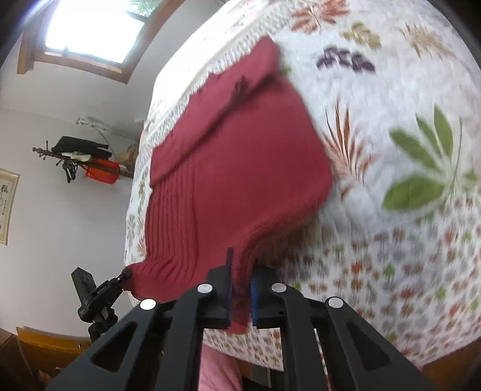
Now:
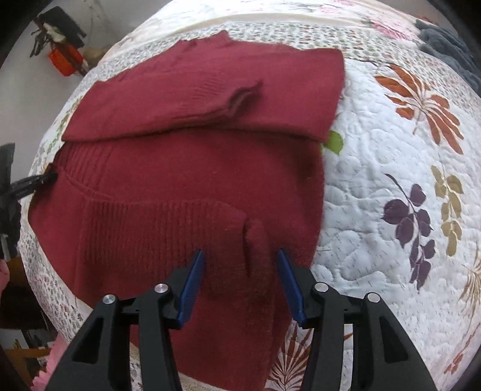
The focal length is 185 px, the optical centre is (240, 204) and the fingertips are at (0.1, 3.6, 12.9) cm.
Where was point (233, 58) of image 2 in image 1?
[226, 80]
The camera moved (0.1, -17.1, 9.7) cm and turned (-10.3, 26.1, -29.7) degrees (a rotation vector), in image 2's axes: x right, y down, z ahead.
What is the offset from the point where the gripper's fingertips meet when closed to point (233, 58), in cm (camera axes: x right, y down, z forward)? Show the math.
Same point in image 1: (226, 80)
Lens distortion: too large to triangulate
Depth ~ 20.4 cm
Right of the camera ~ -1.1 cm
Down from the camera ~ -20.9 cm
From the fingertips = (right, down, depth) - fingertips = (-1.1, -20.9, 20.4) - (0.1, 3.6, 12.9) = (-1.2, -24.5, 7.5) cm
Between the fingers? no
